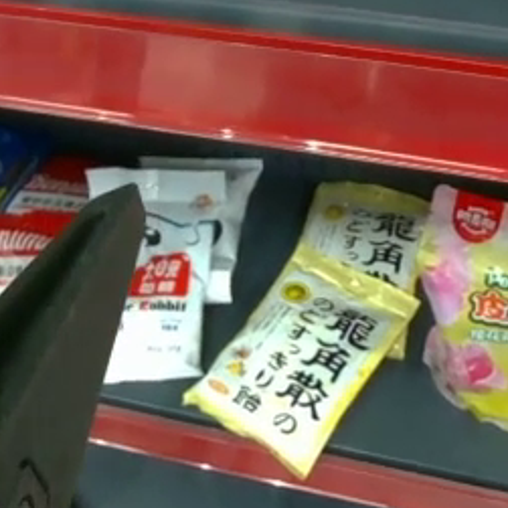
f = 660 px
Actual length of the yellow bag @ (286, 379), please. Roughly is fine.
around 0.18 m
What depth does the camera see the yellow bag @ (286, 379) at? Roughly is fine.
around 0.57 m
